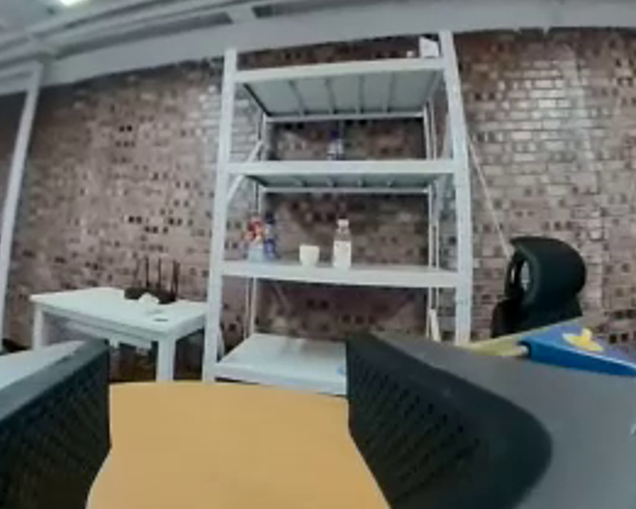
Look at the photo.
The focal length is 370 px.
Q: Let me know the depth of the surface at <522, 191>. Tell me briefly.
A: 6.5 feet.
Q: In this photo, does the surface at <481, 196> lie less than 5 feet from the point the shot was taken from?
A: no
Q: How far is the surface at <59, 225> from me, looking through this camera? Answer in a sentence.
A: I'd say 8.2 feet.
